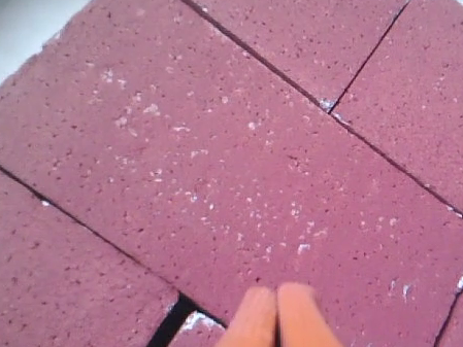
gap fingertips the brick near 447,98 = 214 millimeters
